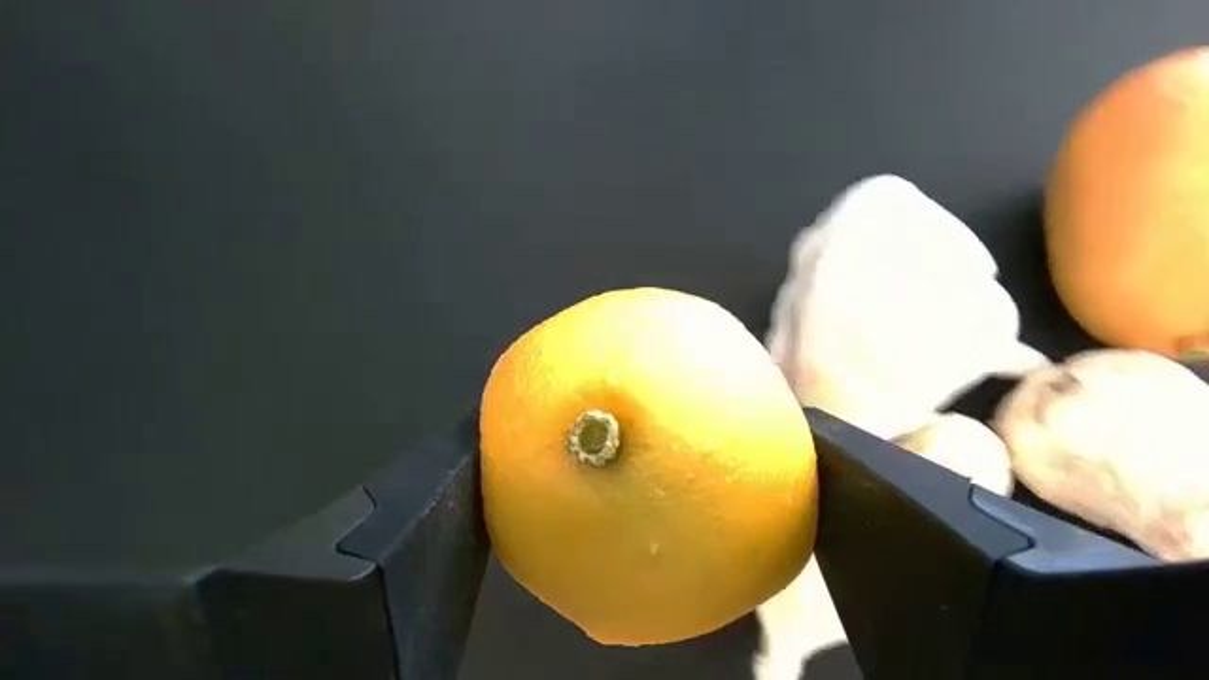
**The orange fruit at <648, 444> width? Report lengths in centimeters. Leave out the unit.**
4.6

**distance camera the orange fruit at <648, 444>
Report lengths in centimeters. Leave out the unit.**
7.9

